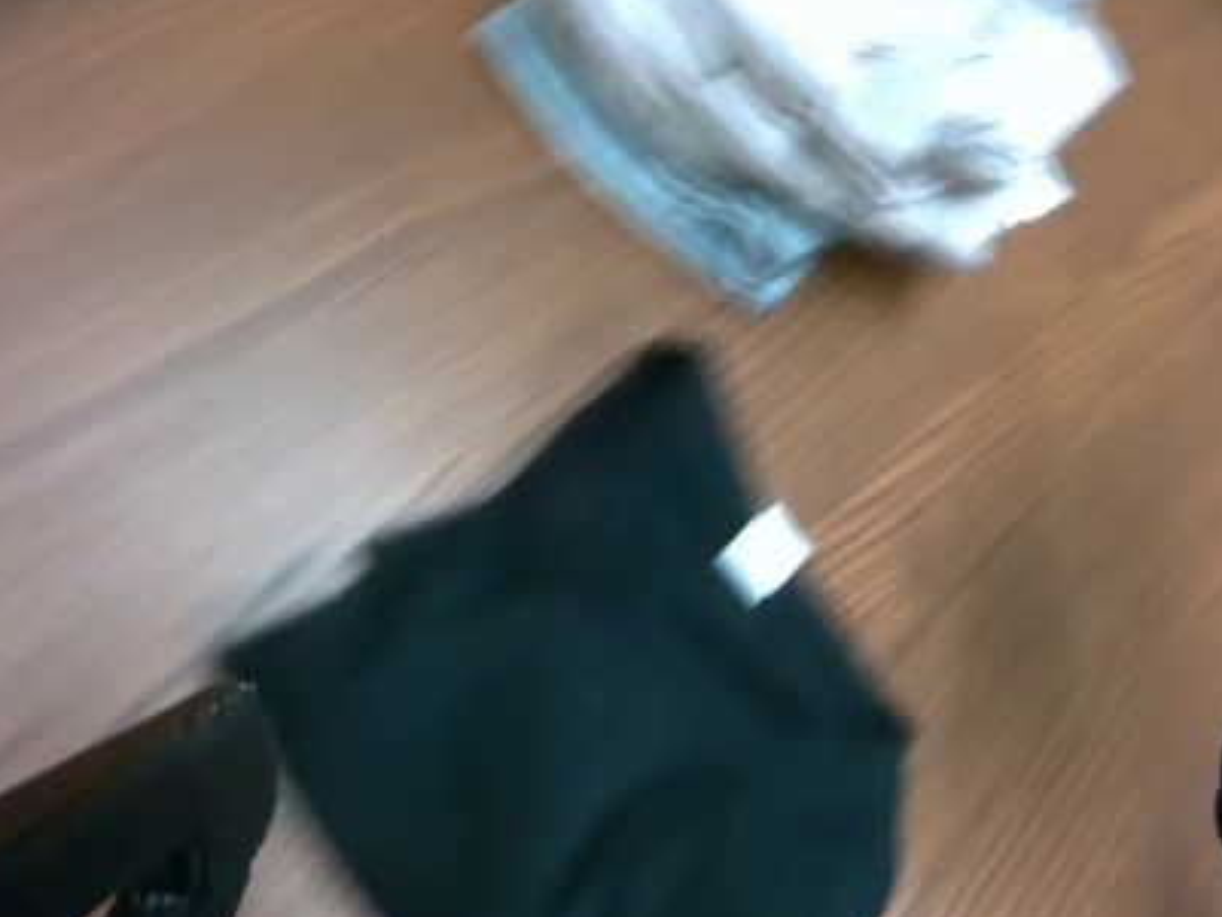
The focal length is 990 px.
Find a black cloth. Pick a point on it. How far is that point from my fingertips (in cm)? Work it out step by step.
Where the fingertips would meet: pixel (743, 739), depth ≈ 9.5 cm
Black cloth: pixel (598, 747), depth ≈ 36.9 cm
Forward = object depth − fingertip depth = 36.9 − 9.5 = 27.4 cm
Right of the fingertips ≈ -5.7 cm
Down from the fingertips ≈ 10.0 cm
Straight-line distance = √(forward² + right² + down²) = √(27.4² + (-5.7)² + 10.0²) = 29.7 cm
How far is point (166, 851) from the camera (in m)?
0.078
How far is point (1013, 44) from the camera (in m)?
0.531
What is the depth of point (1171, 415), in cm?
62.2
